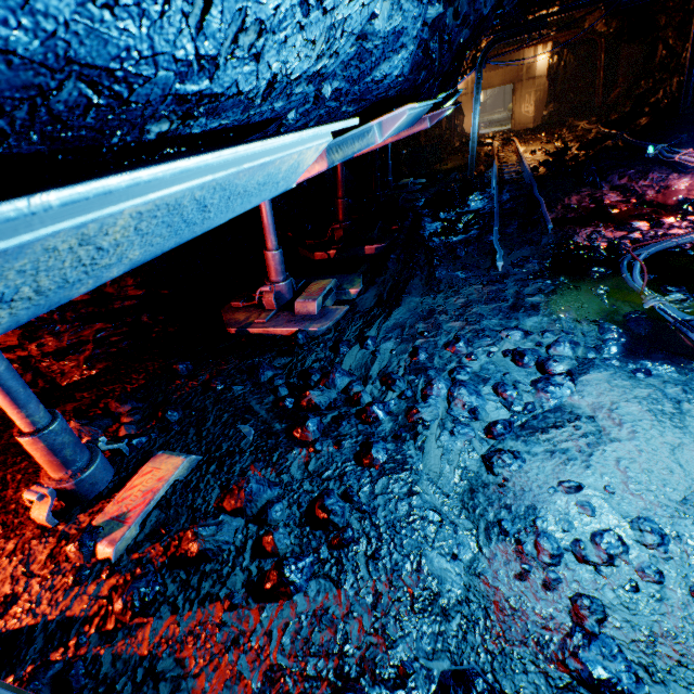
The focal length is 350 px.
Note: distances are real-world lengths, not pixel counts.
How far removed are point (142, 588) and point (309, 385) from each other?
2110mm

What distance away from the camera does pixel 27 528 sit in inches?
99.3

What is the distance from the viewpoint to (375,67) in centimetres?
234

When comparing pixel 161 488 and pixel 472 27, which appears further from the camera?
pixel 472 27

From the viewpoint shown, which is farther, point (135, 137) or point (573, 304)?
point (573, 304)

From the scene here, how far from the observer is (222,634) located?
70.6 inches

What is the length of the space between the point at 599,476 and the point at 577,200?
685 centimetres

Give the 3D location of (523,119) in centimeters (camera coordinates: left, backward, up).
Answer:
(-1013, -1995, 1306)

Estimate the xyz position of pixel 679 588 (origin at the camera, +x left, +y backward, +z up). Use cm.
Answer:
(-160, -167, -116)

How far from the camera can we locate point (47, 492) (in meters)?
2.45

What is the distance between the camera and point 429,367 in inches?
139

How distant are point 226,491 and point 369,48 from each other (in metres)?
3.08

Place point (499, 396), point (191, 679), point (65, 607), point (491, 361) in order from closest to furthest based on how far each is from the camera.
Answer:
1. point (191, 679)
2. point (65, 607)
3. point (499, 396)
4. point (491, 361)

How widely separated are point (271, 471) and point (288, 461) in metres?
0.15

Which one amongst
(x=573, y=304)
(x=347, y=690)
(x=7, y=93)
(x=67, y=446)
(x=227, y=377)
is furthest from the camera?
(x=573, y=304)

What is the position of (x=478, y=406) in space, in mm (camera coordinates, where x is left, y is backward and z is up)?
(-1121, -2953, -503)

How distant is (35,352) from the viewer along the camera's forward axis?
4.20 m

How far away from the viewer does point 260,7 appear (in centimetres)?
68

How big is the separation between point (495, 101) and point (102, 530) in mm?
57878

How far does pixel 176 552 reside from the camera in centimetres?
220

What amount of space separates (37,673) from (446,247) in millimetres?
6688

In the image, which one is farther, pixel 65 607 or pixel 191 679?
pixel 65 607

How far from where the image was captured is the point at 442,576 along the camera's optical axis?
6.29ft
